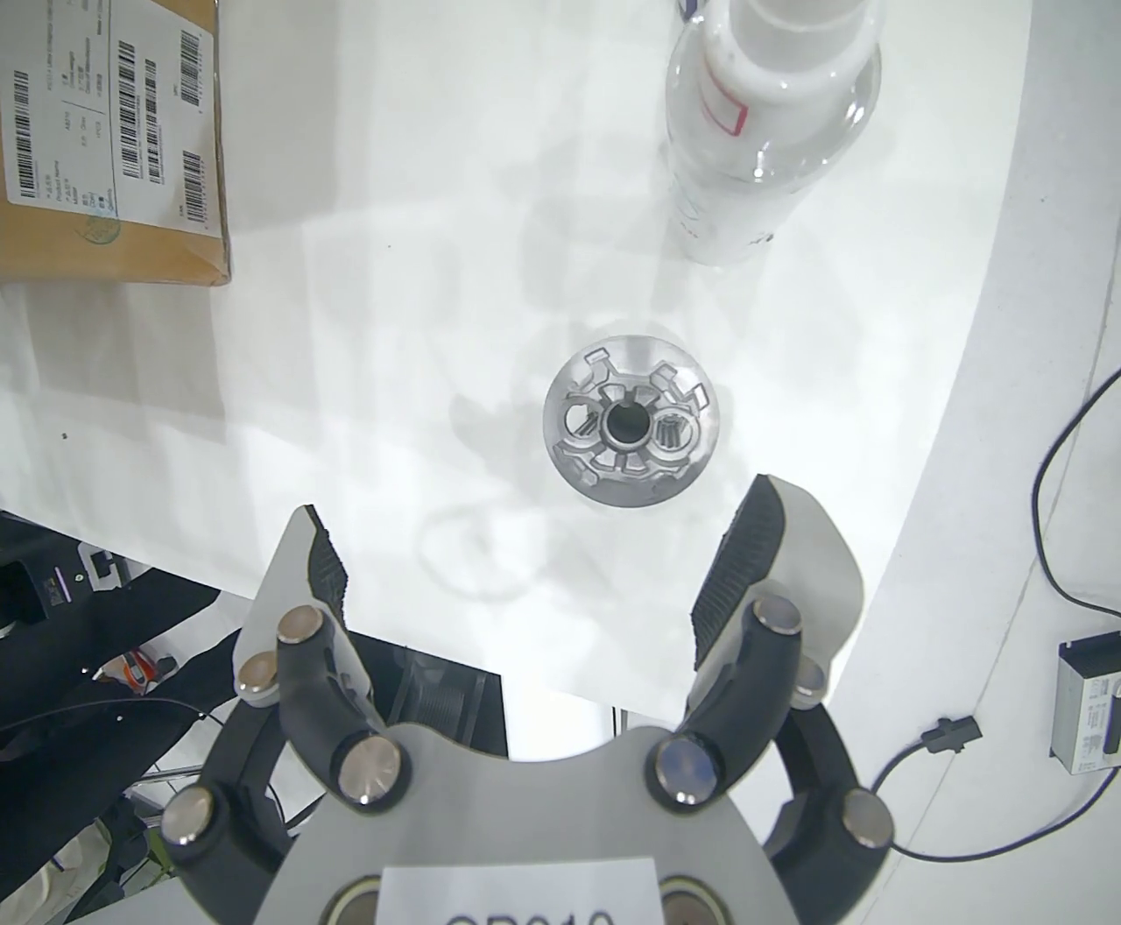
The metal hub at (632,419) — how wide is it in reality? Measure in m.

I'd say 0.057 m.

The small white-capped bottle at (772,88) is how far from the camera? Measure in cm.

Maybe 5.5 cm.

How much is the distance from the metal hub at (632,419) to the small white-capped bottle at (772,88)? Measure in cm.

Somewhere around 9.1 cm.

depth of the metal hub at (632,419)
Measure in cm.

Its depth is about 13.7 cm.

